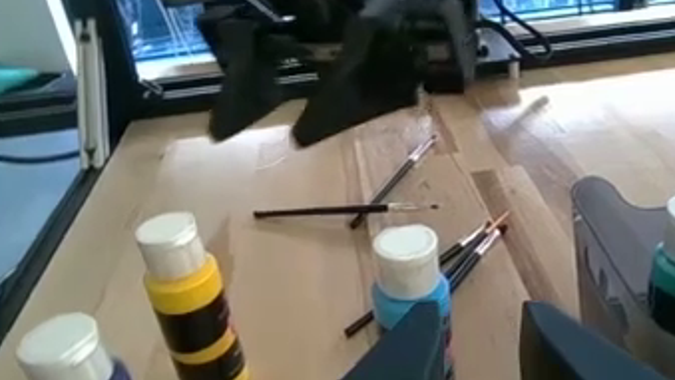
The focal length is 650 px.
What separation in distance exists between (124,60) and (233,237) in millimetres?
300

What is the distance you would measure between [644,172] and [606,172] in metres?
0.030

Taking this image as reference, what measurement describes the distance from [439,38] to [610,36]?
499 mm

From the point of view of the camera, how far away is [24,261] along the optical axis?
1.611 feet

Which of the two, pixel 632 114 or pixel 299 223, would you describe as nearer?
pixel 299 223

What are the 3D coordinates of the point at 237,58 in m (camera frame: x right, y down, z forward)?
(-0.059, -0.080, 0.406)

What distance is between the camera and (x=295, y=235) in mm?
473

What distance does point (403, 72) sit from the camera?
0.363 metres

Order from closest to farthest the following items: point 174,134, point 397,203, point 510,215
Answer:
point 510,215 < point 397,203 < point 174,134

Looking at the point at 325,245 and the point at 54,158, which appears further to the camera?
the point at 54,158

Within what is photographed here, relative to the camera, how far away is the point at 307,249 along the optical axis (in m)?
0.455

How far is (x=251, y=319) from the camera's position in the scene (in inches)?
15.59

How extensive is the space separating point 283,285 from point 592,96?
1.278 feet

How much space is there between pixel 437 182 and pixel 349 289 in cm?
14.6

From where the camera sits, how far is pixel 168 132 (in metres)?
0.679

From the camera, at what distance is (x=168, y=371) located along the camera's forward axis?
0.367 m

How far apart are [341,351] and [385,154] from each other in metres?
0.246

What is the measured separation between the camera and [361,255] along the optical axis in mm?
438

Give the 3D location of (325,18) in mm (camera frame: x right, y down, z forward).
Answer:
(-6, -101, 389)

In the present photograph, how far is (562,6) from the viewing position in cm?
322.9

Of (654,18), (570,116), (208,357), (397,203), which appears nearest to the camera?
(208,357)

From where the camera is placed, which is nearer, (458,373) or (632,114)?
(458,373)

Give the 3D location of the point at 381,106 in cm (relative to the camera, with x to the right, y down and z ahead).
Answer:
(2.6, -4.8, 37.1)
